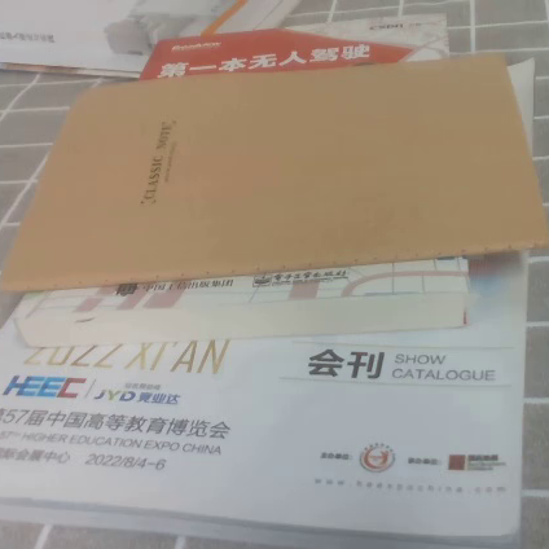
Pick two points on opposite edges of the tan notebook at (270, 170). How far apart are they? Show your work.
Physical size ≈ 20.3 cm
Opposite edges: (36, 189), (529, 151)
Apparent size = sqrt((529 - 36)^2 + (189 - 151)^2) = 494 px
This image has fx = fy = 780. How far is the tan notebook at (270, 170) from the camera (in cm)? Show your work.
Distance = focal length * physical size / apparent size = 780 * 20.3 / 494 = 32.1 cm
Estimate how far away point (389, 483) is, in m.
0.244
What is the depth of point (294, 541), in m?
0.238
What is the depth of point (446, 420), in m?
0.257
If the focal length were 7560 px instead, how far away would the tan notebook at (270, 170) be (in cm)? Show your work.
Distance = focal length * physical size / apparent size = 7560 * 20.3 / 494 = 310.7 cm
